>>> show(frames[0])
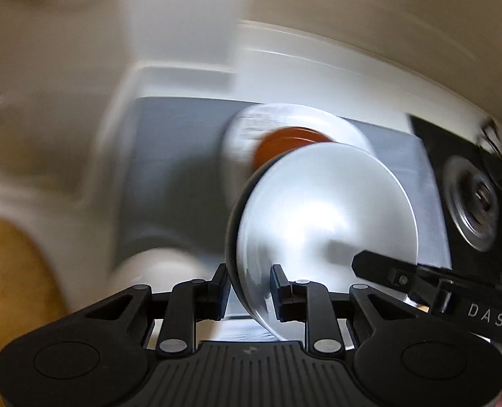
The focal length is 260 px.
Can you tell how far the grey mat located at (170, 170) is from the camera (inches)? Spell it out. thirteen inches
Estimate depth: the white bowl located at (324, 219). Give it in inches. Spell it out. seven inches
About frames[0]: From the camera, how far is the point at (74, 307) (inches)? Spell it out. ten inches
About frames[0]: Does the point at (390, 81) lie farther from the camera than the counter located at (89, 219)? yes
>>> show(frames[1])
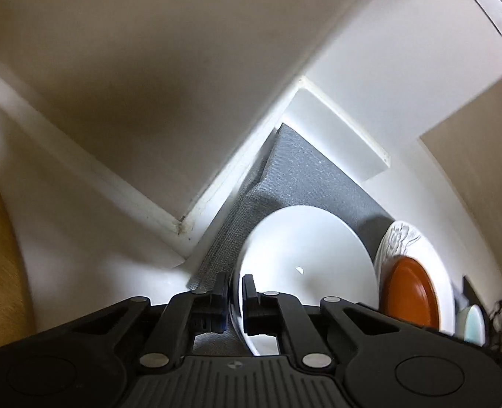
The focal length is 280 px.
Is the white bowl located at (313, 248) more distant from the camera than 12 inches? no
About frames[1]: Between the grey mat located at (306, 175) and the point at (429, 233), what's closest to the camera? the grey mat located at (306, 175)
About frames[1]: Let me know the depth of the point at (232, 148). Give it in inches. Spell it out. four inches
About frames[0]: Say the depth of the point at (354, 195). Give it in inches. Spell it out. seven inches
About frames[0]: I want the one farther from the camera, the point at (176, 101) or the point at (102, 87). the point at (176, 101)
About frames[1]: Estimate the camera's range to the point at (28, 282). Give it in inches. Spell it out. five inches
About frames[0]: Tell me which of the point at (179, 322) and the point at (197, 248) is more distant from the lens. the point at (197, 248)
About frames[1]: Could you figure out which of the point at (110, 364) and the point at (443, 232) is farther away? the point at (443, 232)
